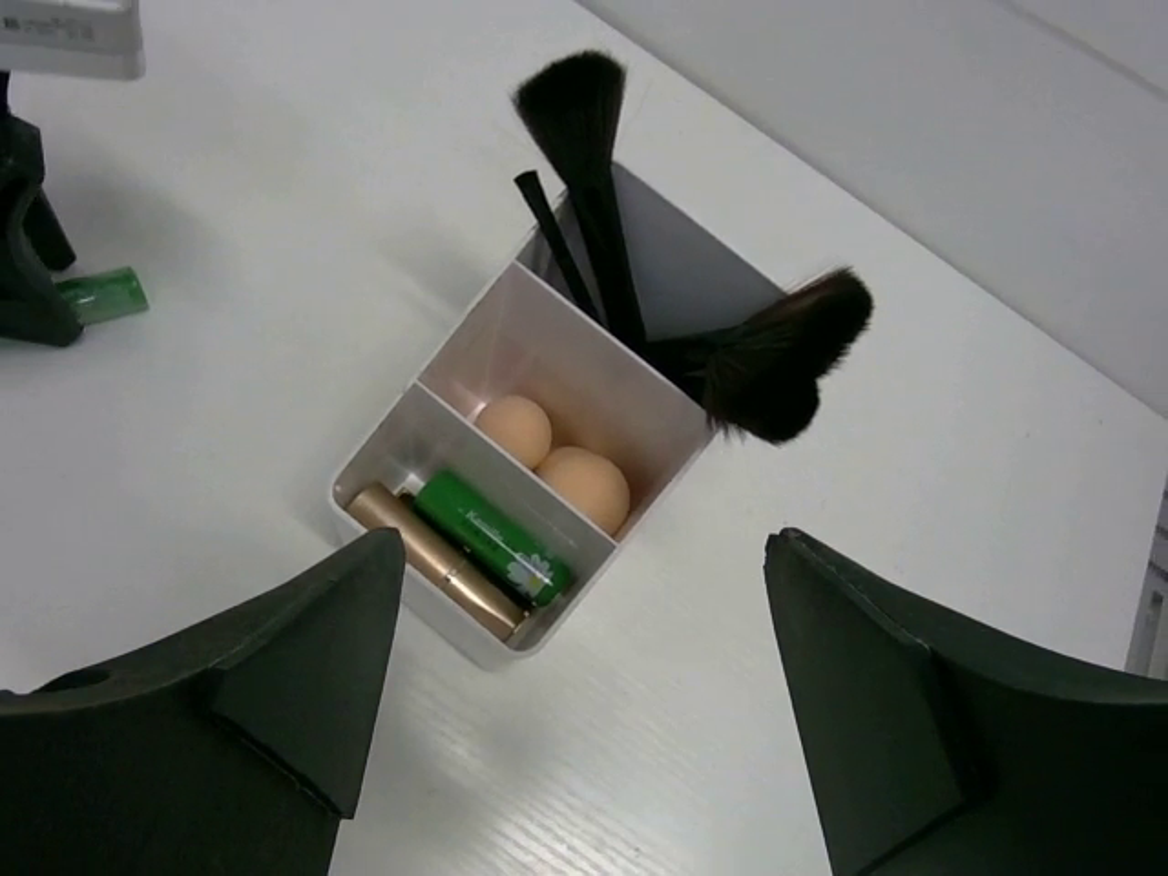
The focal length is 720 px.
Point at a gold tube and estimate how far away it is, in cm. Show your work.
Pixel: (429, 557)
Edge pixels: (359, 493), (518, 628)
Size in pixels = sqrt((518 - 359)^2 + (628 - 493)^2) = 209 px
Real size: about 8.0 cm
Distance from the camera = focal length * real size / size in pixels = 720 * 8.0 / 209 = 27.6 cm
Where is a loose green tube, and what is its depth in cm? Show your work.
Pixel: (101, 294)
Edge pixels: (96, 274), (108, 320)
Size in pixels = sqrt((108 - 96)^2 + (320 - 274)^2) = 48 px
Real size: about 2.0 cm
Distance from the camera = focal length * real size / size in pixels = 720 * 2.0 / 48 = 30.0 cm
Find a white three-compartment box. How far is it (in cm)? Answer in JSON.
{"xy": [406, 437], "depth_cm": 28.0}
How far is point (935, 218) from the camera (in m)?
0.46
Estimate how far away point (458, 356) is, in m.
0.27
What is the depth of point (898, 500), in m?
0.39
